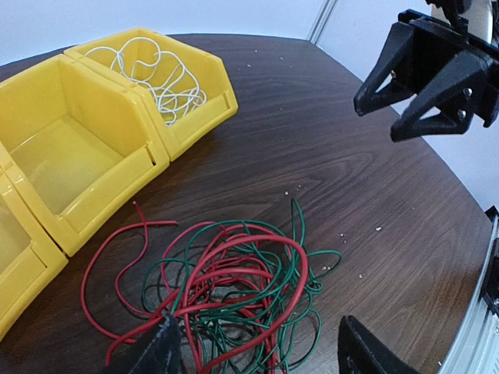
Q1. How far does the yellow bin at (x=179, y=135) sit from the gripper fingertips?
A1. about 7.5 inches

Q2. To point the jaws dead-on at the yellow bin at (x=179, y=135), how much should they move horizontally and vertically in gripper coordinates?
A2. left 2.9 inches, then up 1.6 inches

